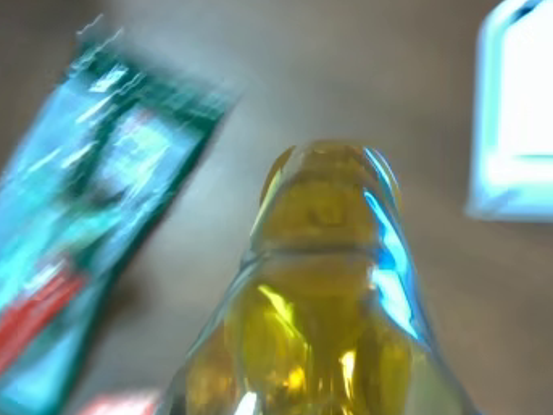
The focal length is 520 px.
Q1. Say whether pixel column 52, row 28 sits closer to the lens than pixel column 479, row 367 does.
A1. No

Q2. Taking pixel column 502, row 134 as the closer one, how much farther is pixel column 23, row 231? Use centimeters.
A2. 9.1

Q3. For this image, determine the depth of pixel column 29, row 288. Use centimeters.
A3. 36.4

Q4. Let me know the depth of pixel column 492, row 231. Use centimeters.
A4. 34.5

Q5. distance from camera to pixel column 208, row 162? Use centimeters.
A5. 40.9

